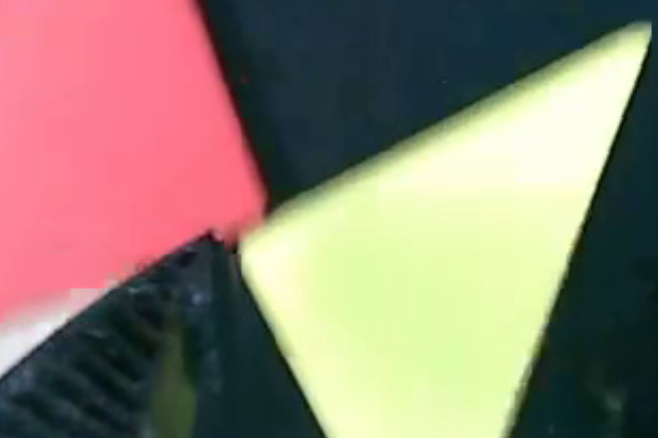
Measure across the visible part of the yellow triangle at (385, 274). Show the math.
True span ≈ 4.7 cm
Endpoints: (258, 229), (543, 331)
Span in the image = √((543 − 258)² + (331 − 229)²) = 303 px
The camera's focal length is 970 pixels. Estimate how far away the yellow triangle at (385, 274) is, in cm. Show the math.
Distance = focal length × true span / span in the image = 970 × 4.7 / 303 = 15.0 cm
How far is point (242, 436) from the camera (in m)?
0.15
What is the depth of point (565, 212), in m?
0.15
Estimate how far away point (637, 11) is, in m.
0.15
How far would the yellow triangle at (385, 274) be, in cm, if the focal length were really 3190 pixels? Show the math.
Distance = focal length × true span / span in the image = 3190 × 4.7 / 303 = 49.5 cm
